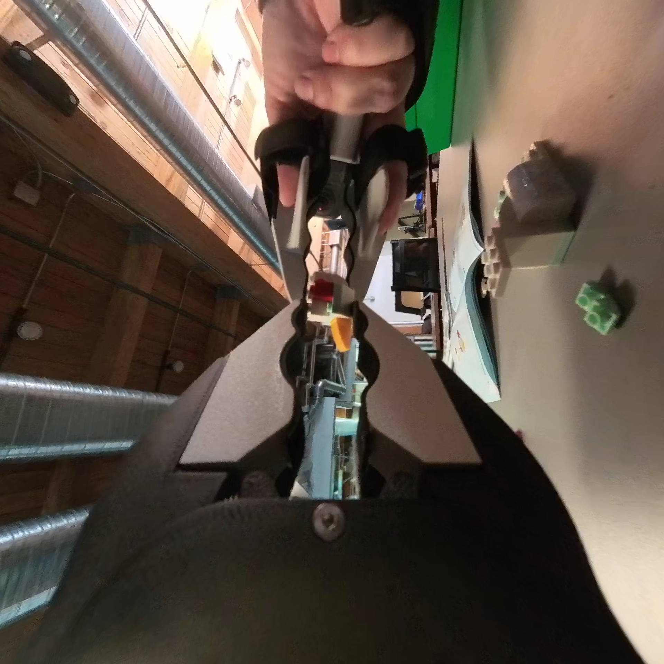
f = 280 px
**Question:** What is the distance between the camera and the surface at (628, 248)? (in centimetres) Answer in JSON.
**Answer:** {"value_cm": 7.6}

**Question:** Is the separation between the green brick near (598, 309) and the camera under 20 cm? Answer in JSON.
**Answer:** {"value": true}

**Question:** For the open booklet near (470, 341) and the orange slope near (340, 332), how much farther from the camera is the first? (in centimetres) Answer in JSON.
**Answer:** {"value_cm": 9.3}

**Question:** How far is the surface at (203, 63) from where the picture was taken? (in centimetres) Answer in JSON.
**Answer:** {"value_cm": 330.2}

